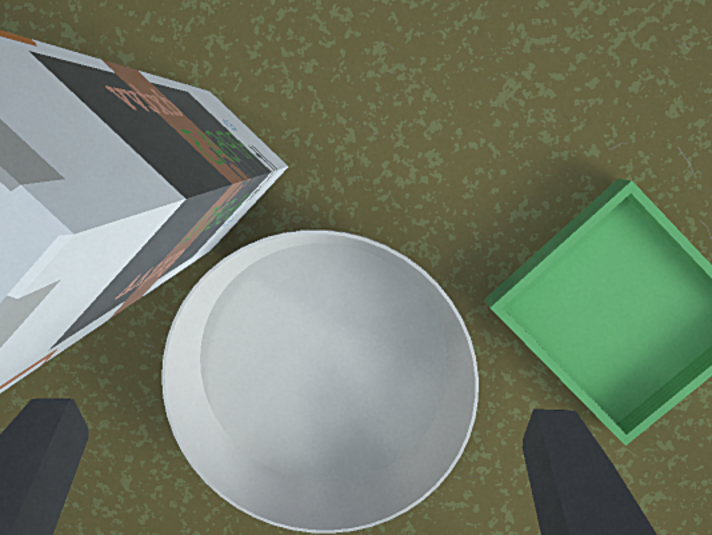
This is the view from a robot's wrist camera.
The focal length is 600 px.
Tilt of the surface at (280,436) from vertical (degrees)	90
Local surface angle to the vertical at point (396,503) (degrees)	10
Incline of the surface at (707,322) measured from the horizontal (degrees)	0
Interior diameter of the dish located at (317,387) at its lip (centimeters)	10.0
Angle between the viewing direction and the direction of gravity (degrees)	12
